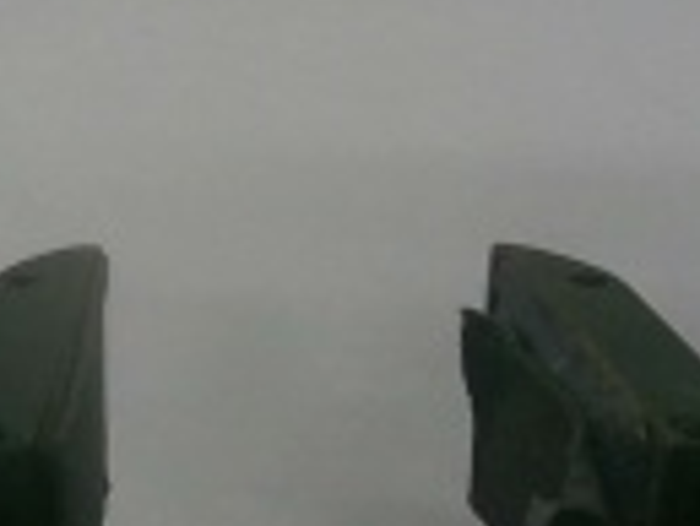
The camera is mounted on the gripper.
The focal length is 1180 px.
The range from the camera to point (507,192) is 158 mm.
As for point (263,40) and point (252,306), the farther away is point (263,40).
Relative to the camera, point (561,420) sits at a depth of 86 mm.
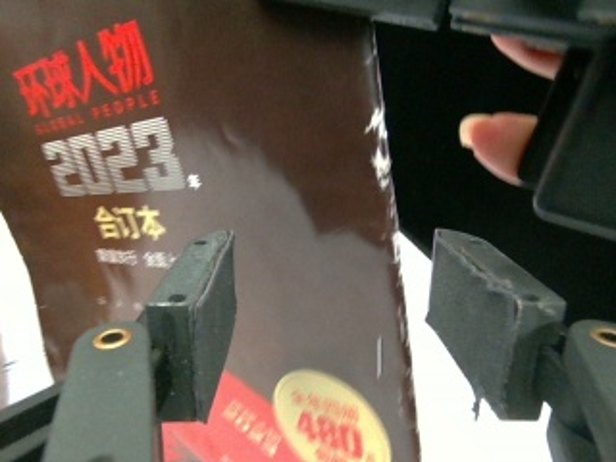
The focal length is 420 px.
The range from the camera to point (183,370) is 69 mm.
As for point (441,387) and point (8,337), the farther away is point (441,387).
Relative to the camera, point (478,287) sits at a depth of 81 mm.
